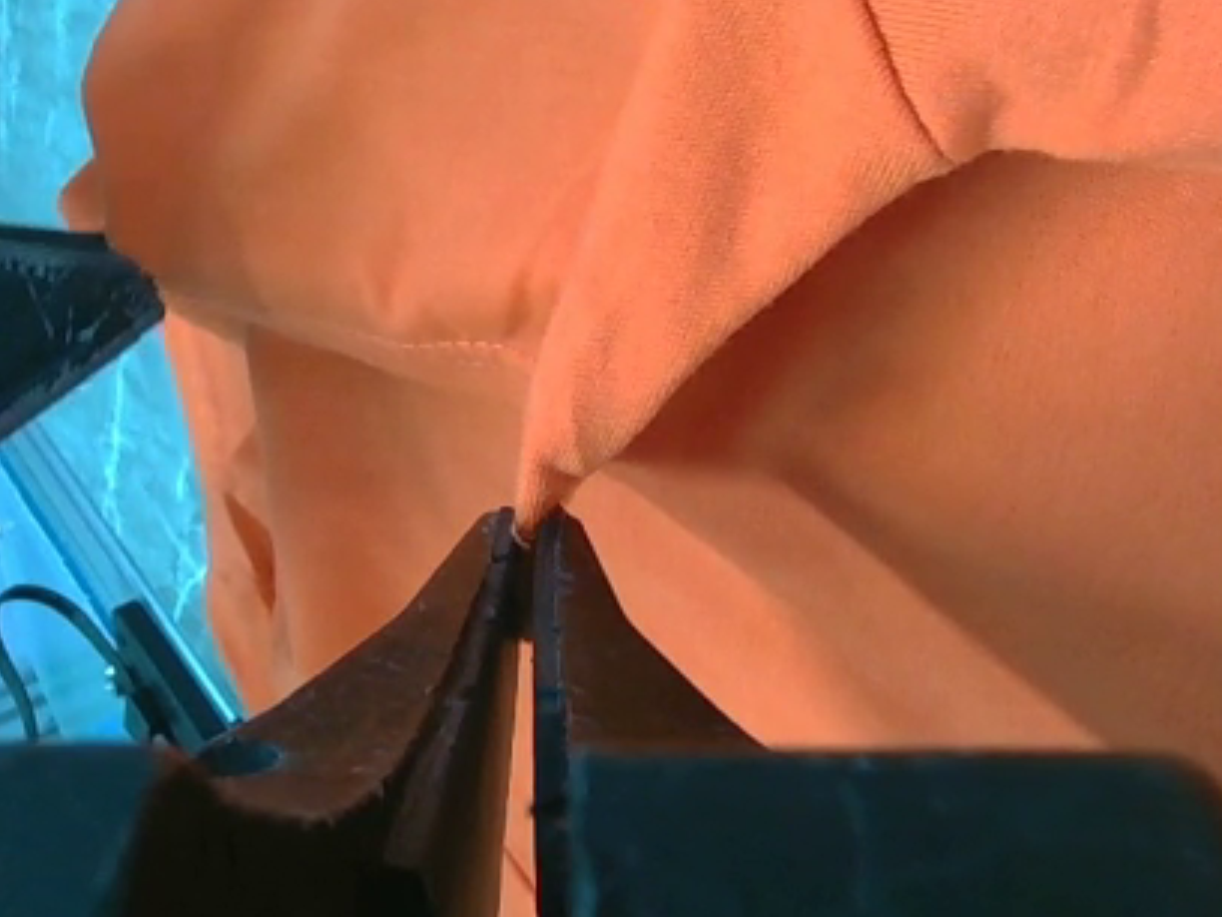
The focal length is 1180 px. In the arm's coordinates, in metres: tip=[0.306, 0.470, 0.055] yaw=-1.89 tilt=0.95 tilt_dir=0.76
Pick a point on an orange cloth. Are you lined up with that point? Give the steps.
Orange cloth: pixel (891, 142)
Spot straight below the gripper: (680, 471)
Error right in the picture ≈ 0.036 m
Error up in the picture ≈ 0.056 m
Picture right, in the arm's axes = (cos(yaw), sin(yaw)) = (cos(-1.89), sin(-1.89)) = (-0.314, -0.949)
Picture up, in the arm's axes = (-sin(yaw), cos(yaw)) = (0.949, -0.314)
Move = error right · picture right + error up · picture up = 0.036 · (-0.314, -0.949) + 0.056 · (0.949, -0.314) = (0.042, -0.052) m
Goal = tip + move = (0.306, 0.470) + (0.042, -0.052) = (0.348, 0.418) m
Length of the move = √(0.042² + (-0.052)²) = 0.067 m
Lined up (within 0.02 m)? 0.067 ≥ 0.02, so no
